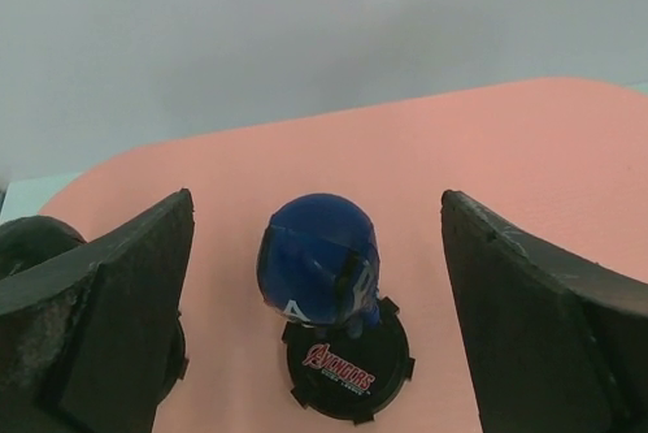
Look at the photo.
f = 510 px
How wide is the blue-headed toy at (318,265), so I know how far to open the claw? -> 39 mm.
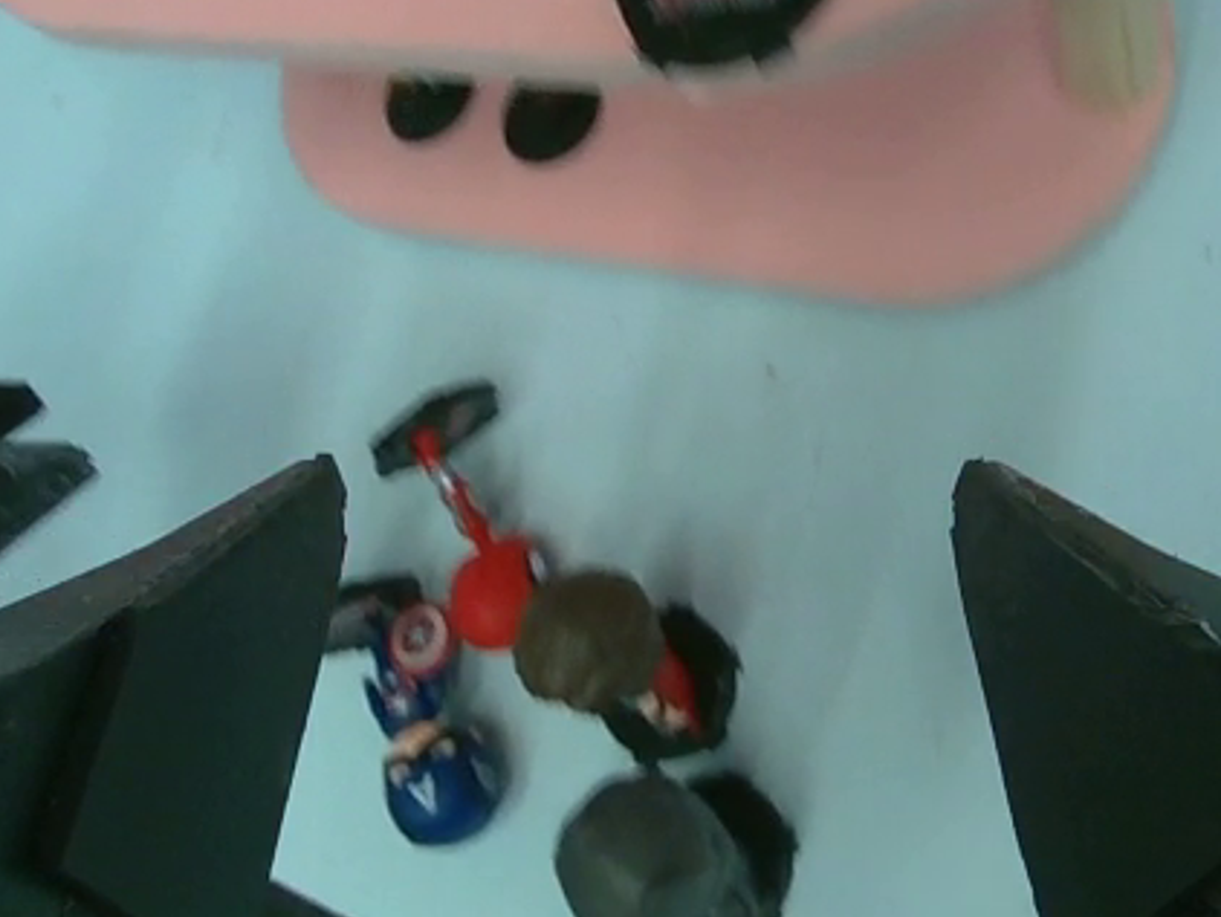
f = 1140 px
How wide is the brown-haired figurine at (652,669), so I know how far to open the claw? -> 38 mm.
